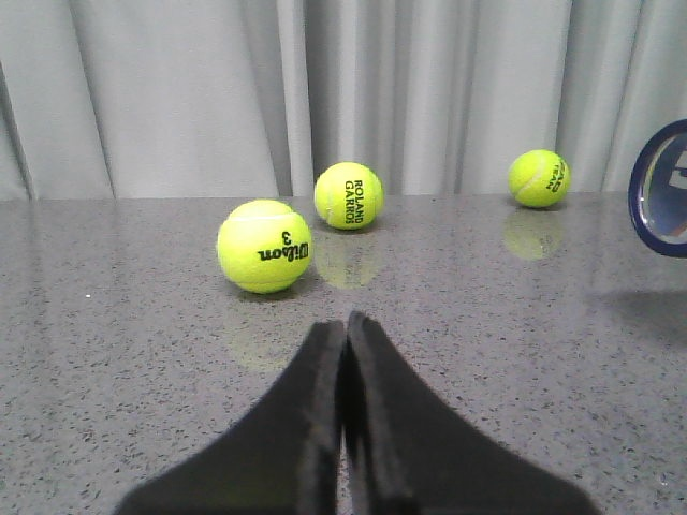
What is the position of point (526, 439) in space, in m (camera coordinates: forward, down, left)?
(0.244, 0.095, -0.084)

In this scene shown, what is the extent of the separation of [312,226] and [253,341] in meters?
0.230

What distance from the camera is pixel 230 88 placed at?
61.5 centimetres

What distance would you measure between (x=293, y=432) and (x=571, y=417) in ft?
0.751

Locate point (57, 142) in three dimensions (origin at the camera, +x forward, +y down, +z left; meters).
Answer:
(0.611, -0.105, 0.330)

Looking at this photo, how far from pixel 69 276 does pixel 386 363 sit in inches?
15.65

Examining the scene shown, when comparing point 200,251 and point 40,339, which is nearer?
point 40,339

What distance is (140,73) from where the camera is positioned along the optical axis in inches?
23.81

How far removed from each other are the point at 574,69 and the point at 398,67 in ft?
0.720

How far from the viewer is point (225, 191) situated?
655mm

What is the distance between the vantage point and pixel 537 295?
1.276ft

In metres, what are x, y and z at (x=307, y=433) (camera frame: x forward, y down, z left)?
(0.072, 0.027, 0.005)

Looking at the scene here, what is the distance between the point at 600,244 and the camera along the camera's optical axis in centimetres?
49.5

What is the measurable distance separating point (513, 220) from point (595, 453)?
0.353 meters

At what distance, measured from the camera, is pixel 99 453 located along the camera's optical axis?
0.774ft

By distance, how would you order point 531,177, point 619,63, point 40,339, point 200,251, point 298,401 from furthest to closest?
1. point 619,63
2. point 531,177
3. point 200,251
4. point 40,339
5. point 298,401

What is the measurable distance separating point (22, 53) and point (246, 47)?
0.780 feet

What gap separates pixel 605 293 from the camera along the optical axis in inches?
15.48

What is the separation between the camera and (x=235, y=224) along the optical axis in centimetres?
36.5

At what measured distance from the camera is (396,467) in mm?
63

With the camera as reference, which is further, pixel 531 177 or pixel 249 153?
pixel 249 153

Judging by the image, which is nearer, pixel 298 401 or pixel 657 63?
pixel 298 401

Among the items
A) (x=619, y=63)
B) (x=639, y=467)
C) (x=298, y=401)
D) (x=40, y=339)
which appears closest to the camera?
(x=298, y=401)
